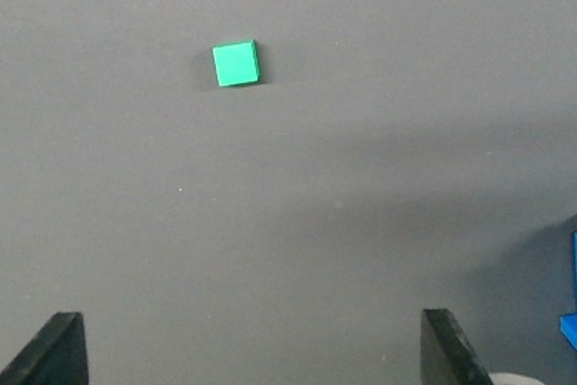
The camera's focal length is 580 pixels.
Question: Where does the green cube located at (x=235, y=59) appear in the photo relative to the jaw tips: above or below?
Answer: above

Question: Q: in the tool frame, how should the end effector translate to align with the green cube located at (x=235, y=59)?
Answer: 1.6 inches left, then 3.8 inches up

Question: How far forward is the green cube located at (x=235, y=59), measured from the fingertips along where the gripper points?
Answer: 14.1 inches

